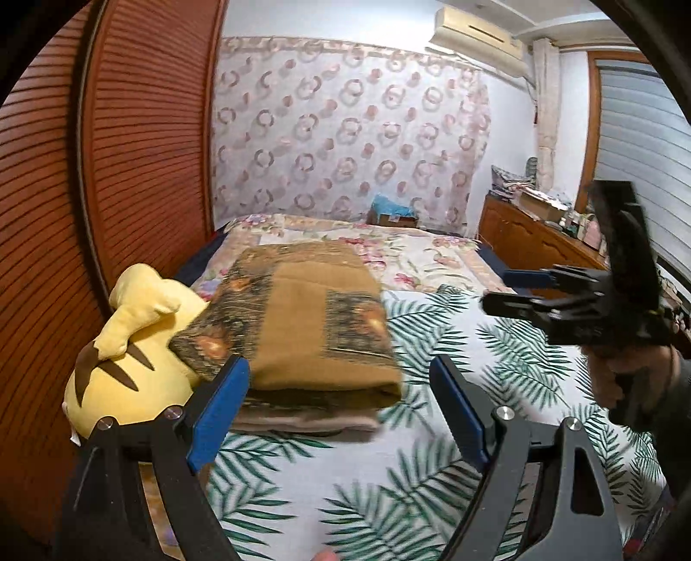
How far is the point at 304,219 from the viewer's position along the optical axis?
1.421m

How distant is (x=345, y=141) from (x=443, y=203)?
0.968 meters

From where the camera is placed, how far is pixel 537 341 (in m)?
0.319

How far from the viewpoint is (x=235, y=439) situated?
0.592 ft

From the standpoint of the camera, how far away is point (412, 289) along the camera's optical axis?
94.4 cm

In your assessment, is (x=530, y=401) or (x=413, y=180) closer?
(x=530, y=401)

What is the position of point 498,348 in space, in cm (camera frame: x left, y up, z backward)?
(-21.3, -7.6, -30.4)

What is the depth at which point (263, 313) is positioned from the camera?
9.36 inches

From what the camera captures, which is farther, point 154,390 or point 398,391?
point 154,390

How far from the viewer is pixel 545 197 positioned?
57.56 inches

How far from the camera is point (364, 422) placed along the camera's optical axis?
0.188 metres

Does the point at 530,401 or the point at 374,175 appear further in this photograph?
the point at 374,175

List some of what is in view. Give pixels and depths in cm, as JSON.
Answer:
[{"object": "palm-leaf sheet", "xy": [367, 487], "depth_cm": 15.9}, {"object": "yellow plush toy", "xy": [129, 367], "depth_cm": 30.1}, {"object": "floral quilt", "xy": [388, 255], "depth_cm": 119.2}, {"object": "folded brown cloth", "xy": [311, 327], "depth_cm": 22.0}]

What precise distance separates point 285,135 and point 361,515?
2136 millimetres

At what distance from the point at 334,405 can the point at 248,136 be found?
83.35 inches

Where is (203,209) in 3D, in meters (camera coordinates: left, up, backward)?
(0.599, 0.361, -1.035)

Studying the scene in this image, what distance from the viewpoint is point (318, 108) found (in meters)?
1.650

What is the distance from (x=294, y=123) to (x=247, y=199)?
0.720 m
